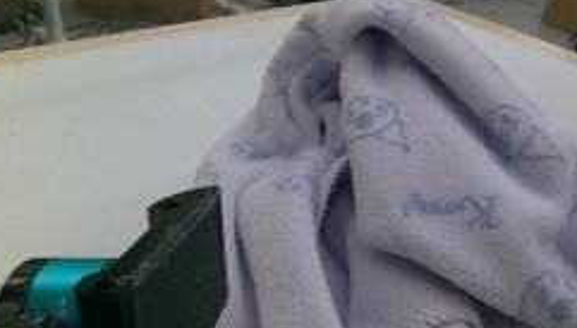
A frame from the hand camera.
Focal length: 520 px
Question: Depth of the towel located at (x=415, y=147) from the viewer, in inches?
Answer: It's 5.9 in away.

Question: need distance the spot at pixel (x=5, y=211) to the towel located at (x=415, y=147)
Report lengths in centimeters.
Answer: ~18.8 cm

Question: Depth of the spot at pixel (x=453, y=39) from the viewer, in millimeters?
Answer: It's about 161 mm away.

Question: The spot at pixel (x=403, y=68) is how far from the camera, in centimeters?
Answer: I'd say 16.9 cm.

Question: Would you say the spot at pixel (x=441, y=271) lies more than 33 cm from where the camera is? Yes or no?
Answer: No.

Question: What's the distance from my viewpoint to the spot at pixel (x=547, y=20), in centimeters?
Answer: The spot at pixel (x=547, y=20) sits about 272.5 cm away.

